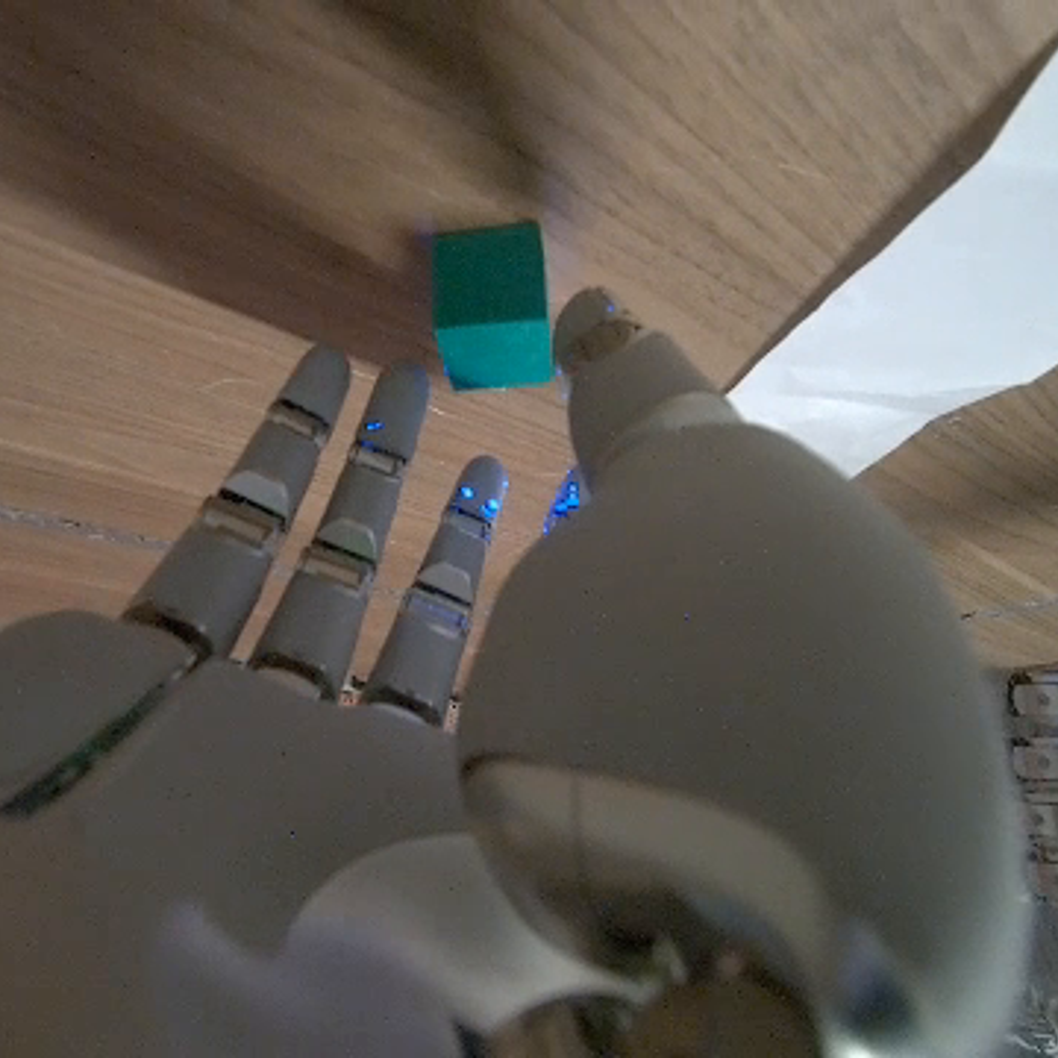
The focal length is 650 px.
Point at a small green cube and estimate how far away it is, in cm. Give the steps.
Position in the image: (492, 304)
Opposite edges: (434, 313), (548, 302)
Span in the image = √((548 − 434)² + (313 − 302)²) = 115 px
True span ≈ 2.6 cm
Depth = focal length × true span / span in the image = 650 × 2.6 / 115 = 14.7 cm
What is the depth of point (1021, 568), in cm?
38.7
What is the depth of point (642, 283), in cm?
17.0
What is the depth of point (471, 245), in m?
0.154
